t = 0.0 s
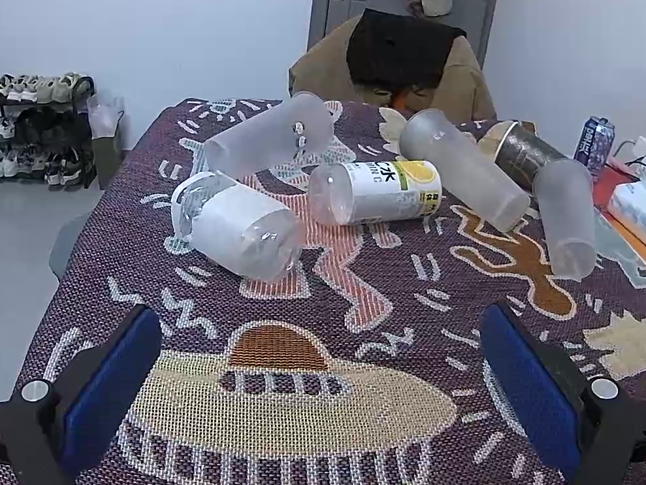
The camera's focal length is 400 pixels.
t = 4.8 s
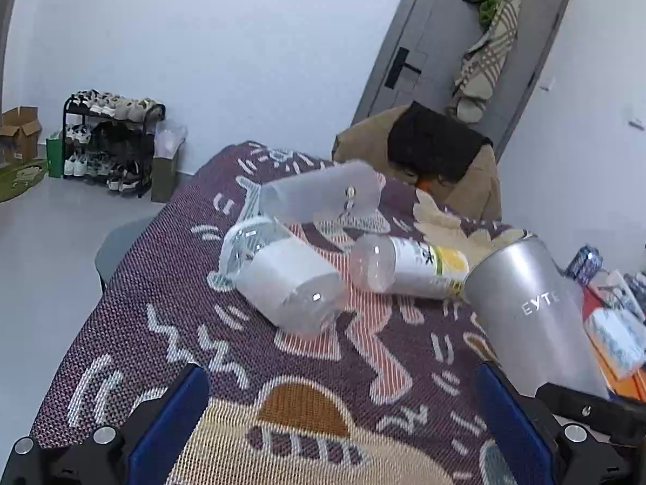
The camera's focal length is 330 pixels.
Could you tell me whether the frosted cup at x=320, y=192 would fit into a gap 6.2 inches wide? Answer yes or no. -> Yes
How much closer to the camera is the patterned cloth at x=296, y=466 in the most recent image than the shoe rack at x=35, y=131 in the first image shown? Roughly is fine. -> 54 inches
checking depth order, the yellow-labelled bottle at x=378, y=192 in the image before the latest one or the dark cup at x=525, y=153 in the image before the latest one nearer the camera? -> The yellow-labelled bottle
